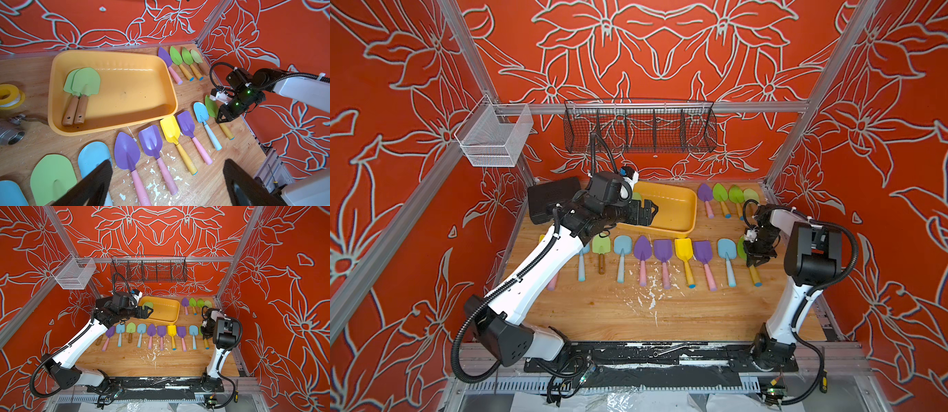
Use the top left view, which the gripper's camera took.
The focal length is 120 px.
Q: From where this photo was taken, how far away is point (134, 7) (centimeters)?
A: 43.7
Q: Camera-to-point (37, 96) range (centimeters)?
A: 33.3
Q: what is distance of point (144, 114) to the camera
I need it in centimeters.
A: 42.9
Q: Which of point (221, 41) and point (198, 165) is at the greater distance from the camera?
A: point (221, 41)
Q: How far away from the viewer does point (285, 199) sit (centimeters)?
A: 36.8
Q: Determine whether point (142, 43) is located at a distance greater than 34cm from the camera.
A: Yes
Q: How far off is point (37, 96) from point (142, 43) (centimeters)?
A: 45.3
